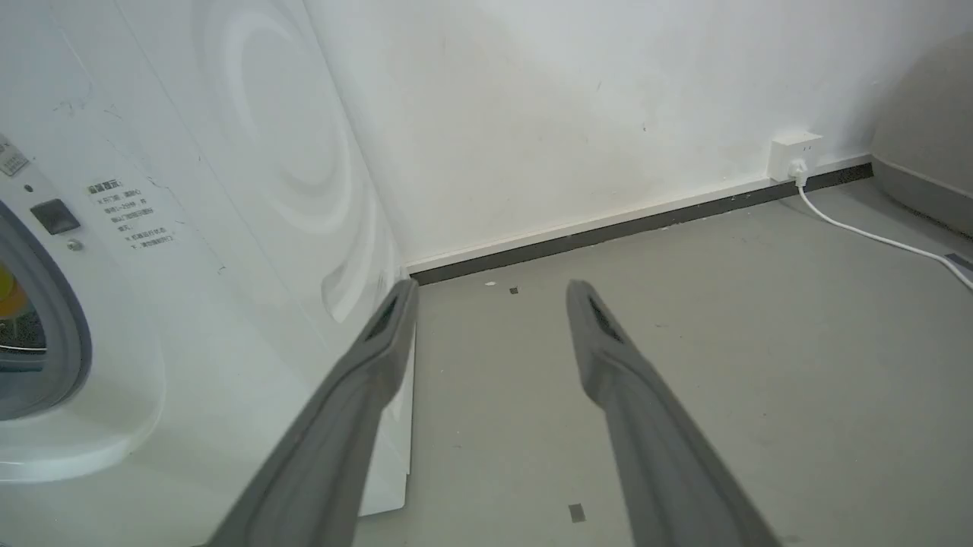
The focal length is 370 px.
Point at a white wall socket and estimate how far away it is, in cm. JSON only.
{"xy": [799, 145], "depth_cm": 76.9}
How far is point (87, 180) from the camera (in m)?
0.210
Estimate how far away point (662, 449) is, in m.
0.066
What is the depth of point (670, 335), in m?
0.639
